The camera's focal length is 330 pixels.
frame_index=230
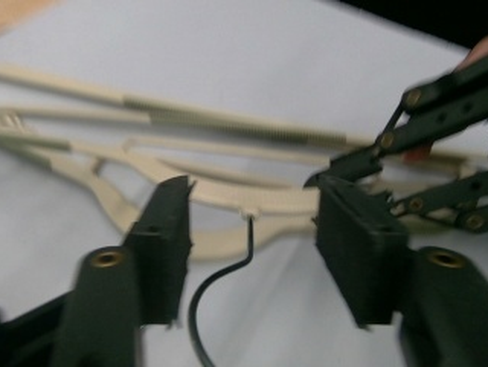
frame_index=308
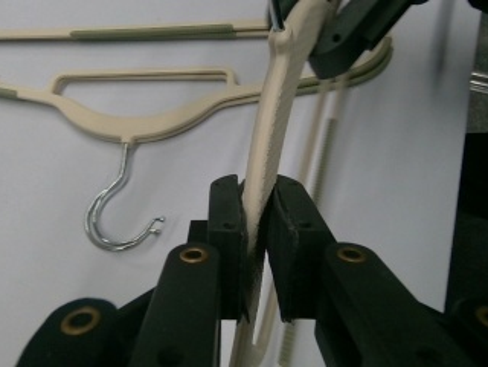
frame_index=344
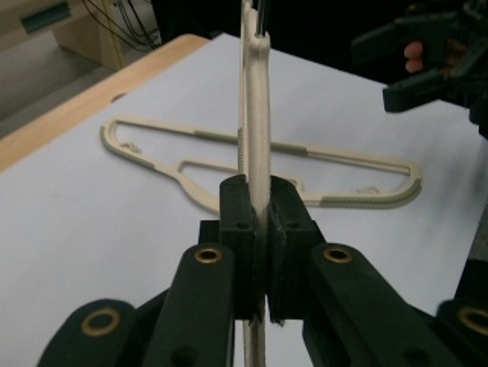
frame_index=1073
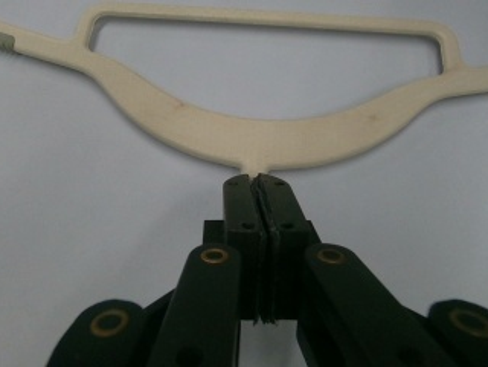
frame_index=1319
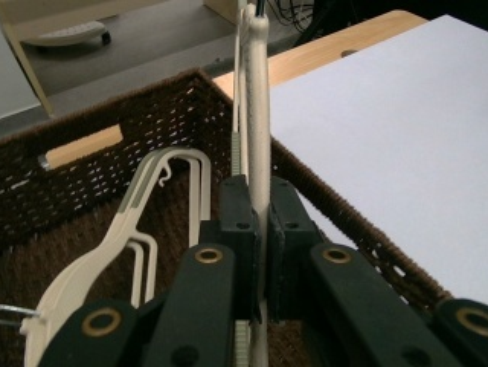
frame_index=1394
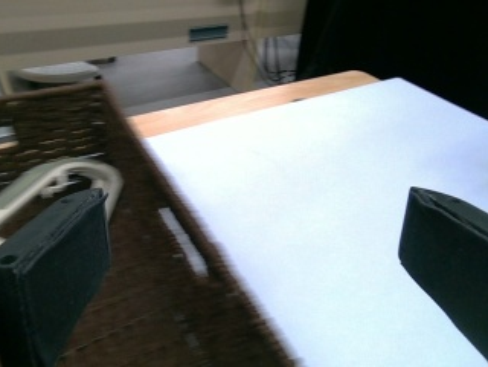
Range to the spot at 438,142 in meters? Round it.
About 0.54 meters.
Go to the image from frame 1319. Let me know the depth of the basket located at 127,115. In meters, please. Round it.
About 0.31 meters.
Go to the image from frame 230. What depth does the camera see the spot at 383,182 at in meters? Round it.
About 0.24 meters.
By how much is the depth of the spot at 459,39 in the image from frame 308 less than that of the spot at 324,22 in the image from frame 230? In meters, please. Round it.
0.04 meters.
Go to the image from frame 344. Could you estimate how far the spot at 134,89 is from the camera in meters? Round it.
About 0.52 meters.
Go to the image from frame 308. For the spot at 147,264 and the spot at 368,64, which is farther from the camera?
The spot at 368,64.
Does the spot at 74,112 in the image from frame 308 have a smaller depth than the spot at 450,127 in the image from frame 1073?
No.
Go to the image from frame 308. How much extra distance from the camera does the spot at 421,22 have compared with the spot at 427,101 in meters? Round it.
About 0.04 meters.
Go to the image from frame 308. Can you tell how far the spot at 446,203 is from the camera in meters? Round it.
About 0.22 meters.
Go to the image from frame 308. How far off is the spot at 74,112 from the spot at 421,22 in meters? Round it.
About 0.30 meters.
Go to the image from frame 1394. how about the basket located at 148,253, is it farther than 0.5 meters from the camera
No.
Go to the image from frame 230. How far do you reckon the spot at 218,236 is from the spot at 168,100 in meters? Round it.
About 0.12 meters.
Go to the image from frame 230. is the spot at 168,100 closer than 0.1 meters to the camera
No.
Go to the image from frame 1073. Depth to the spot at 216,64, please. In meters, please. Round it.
About 0.13 meters.
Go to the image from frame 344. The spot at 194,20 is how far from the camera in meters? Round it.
About 1.45 meters.
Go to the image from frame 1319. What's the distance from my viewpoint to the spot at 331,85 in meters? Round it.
About 0.53 meters.
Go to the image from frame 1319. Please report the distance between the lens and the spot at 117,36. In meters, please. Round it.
About 1.78 meters.
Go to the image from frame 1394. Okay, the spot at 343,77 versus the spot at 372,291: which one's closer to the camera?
The spot at 372,291.
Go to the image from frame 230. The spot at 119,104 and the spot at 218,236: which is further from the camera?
The spot at 119,104.
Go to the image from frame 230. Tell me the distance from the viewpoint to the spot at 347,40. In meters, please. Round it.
About 0.32 meters.
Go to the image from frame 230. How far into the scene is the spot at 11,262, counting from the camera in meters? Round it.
About 0.18 meters.
